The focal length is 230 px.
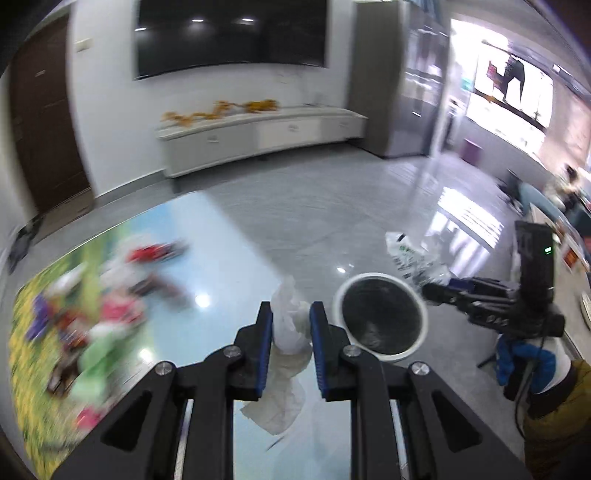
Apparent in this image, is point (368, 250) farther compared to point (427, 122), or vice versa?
point (427, 122)

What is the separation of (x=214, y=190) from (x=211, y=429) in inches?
58.50

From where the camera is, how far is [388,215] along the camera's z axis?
1.28 metres

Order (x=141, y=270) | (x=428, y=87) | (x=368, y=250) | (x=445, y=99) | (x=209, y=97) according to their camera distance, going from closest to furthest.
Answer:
1. (x=141, y=270)
2. (x=368, y=250)
3. (x=209, y=97)
4. (x=428, y=87)
5. (x=445, y=99)

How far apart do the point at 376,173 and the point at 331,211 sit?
801mm

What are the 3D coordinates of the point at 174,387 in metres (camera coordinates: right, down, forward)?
(-0.040, 0.047, 0.059)

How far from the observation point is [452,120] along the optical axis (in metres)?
2.42

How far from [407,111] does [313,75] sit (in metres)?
0.98

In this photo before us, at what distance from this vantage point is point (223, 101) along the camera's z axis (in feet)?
4.29

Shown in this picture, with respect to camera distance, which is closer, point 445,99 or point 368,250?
point 368,250

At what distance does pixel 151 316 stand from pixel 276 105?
5.746ft

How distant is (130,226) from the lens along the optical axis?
1.233ft

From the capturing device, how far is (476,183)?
2045 mm

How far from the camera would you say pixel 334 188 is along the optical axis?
1477 millimetres

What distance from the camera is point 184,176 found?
153.1 cm

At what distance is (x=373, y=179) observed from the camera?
5.376 feet

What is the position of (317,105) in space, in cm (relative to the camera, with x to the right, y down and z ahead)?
(24.0, -136.9, 185.6)

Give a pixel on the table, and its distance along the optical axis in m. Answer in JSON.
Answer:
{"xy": [221, 258], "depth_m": 0.331}
